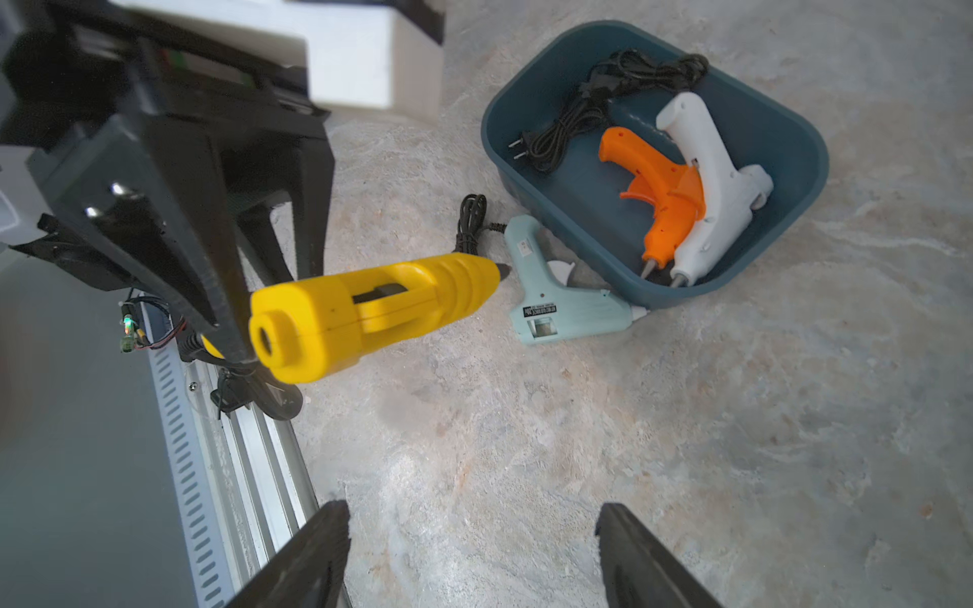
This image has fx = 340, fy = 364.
(1) As the wrist camera sees it, which direction, left or right, brings the gripper toward contact with the white glue gun at (x=735, y=191)?
A) right
B) left
Solution: A) right
(2) Which way should the gripper move sideways to back away from the pale blue glue gun at (x=559, y=313), left or right, from the camera's view?
A) right
B) left
Solution: B) left
(3) If grasping right here misses the pale blue glue gun at (x=559, y=313), should the retry be further to the right or left in the camera view?
A) right
B) left
Solution: A) right
